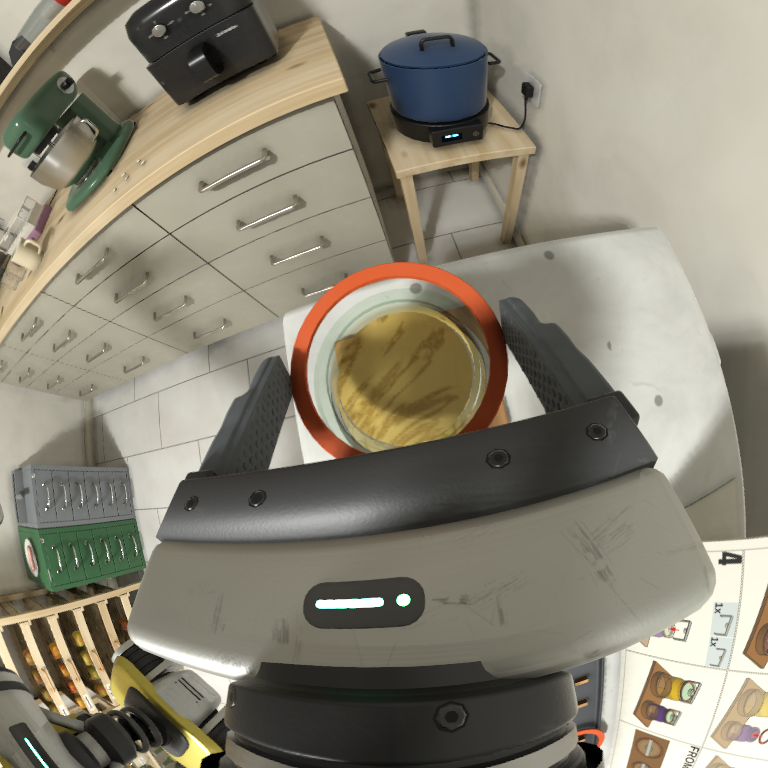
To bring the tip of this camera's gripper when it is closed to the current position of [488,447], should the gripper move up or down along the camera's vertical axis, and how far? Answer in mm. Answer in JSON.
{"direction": "down", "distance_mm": 30}

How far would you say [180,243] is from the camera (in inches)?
28.04

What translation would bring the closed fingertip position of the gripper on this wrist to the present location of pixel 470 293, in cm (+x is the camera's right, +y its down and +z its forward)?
(3.8, -2.5, -0.2)

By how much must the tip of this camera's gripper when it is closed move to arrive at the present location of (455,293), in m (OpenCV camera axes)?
(0.031, -0.025, 0.000)

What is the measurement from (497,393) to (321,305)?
3.76 inches

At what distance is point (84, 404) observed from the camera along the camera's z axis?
1.51 metres

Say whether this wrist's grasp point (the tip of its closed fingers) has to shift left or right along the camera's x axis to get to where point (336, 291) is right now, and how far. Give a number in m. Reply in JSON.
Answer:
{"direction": "left", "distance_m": 0.027}

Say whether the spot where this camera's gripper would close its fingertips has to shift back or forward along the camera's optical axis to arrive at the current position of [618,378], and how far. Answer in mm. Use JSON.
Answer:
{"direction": "forward", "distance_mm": 135}

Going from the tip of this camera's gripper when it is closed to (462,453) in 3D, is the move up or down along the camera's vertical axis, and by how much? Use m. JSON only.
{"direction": "down", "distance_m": 0.031}

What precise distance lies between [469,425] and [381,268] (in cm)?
8.8

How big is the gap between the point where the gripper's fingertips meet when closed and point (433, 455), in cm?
9.4

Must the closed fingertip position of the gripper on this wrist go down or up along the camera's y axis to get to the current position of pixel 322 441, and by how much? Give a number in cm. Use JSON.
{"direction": "down", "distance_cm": 4.4}

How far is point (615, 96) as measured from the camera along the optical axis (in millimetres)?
345

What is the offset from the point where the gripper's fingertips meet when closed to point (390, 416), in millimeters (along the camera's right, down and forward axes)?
(1, 36, 31)

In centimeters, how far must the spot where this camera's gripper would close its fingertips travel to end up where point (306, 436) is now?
22.0

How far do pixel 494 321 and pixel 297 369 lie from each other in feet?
0.32

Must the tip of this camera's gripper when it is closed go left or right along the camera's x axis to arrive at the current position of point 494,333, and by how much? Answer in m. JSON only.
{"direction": "right", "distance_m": 0.047}

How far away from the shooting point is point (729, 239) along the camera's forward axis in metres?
0.26

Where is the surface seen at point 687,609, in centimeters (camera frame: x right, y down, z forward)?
(4.3, 3.2, 2.5)

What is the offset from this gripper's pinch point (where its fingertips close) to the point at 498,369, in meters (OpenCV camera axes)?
(0.048, 0.012, -0.011)
